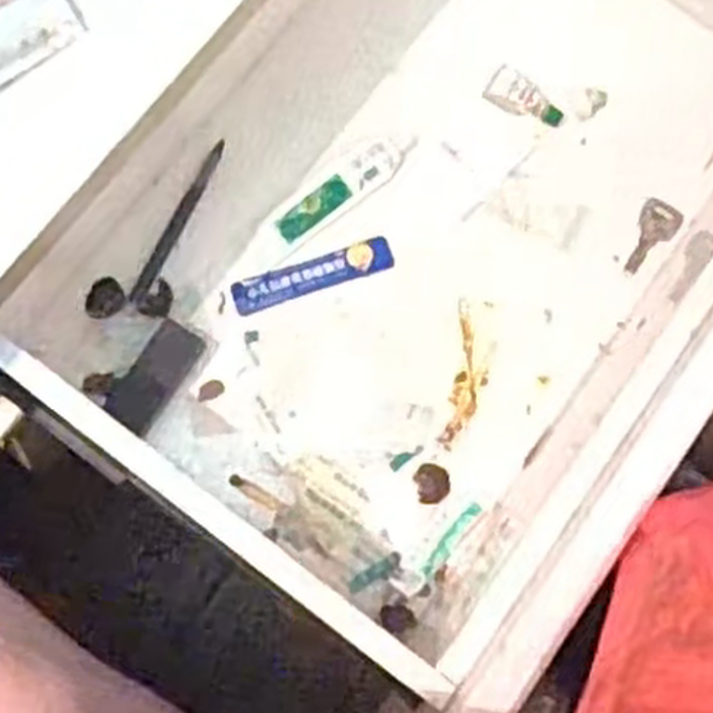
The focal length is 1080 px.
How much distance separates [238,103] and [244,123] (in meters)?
0.013

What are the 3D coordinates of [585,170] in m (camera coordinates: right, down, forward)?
(0.142, -0.116, 0.667)

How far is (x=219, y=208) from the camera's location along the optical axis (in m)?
0.643

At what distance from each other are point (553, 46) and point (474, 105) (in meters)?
0.066

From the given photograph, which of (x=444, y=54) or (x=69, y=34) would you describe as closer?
(x=69, y=34)

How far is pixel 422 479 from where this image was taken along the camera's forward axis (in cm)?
62.6

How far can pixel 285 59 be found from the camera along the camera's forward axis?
659 millimetres

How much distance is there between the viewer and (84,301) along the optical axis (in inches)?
24.74

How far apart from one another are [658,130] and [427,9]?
164 millimetres

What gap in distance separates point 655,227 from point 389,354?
183mm

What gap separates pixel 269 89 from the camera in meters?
0.656

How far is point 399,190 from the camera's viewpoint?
0.650 meters

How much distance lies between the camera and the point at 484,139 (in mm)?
659

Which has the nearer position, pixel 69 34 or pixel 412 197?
pixel 69 34

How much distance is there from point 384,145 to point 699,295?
0.215 metres

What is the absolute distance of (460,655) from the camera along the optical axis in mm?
497

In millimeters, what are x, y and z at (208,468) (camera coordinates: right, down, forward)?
(-84, 63, 616)

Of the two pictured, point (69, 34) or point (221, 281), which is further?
point (221, 281)

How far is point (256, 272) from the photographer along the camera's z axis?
2.090ft

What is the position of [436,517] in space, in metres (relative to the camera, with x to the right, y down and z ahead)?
(0.045, 0.091, 0.620)

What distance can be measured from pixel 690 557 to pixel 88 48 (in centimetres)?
33.1
